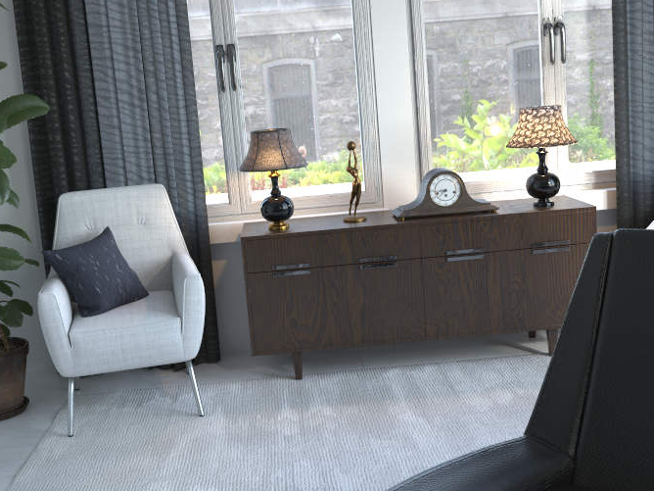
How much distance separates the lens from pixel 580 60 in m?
3.84

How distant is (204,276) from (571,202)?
61.7 inches

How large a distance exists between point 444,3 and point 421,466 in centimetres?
206

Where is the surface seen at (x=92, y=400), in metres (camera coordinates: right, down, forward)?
(-0.94, 0.62, 3.45)

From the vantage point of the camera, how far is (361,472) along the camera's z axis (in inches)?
103

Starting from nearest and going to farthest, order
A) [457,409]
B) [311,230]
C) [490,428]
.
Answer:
[490,428], [457,409], [311,230]

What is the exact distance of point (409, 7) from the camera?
3.73 m

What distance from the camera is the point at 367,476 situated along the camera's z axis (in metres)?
2.58

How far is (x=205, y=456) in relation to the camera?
2.82 metres

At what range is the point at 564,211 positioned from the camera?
342cm

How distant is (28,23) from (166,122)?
2.27 ft

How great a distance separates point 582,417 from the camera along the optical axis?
174 cm

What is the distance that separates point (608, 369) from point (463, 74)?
232 centimetres

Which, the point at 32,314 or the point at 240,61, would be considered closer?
the point at 32,314

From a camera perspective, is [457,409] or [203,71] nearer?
[457,409]

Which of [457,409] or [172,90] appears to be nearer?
[457,409]

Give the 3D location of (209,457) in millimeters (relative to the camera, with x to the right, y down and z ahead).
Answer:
(-383, 686, 2812)

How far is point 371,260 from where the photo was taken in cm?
340

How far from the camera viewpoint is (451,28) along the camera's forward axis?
3.78m

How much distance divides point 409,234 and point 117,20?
1.48 m

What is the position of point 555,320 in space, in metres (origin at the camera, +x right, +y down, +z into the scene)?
(0.91, 0.30, 3.50)

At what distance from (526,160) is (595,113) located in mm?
367

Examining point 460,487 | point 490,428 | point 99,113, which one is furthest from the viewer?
point 99,113
